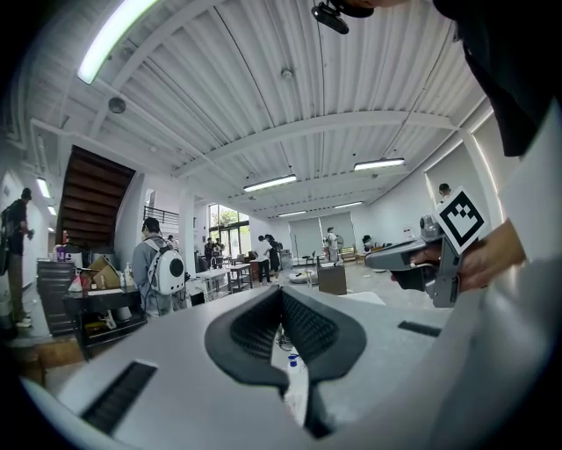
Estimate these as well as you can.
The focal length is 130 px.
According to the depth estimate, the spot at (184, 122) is 1.3 m from the camera.
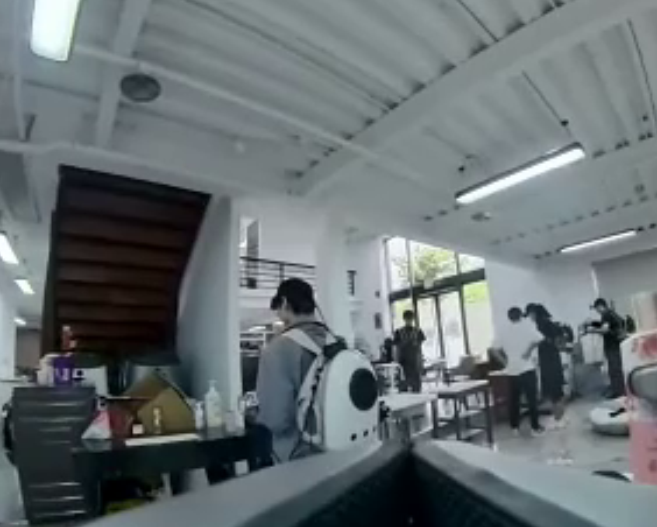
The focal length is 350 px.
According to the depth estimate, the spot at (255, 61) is 1.9 m from the camera.
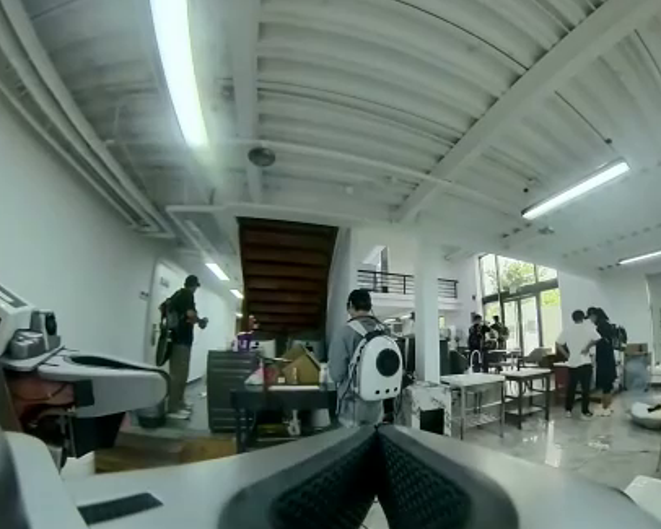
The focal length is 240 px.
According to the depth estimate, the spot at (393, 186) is 2.6 m from the camera.
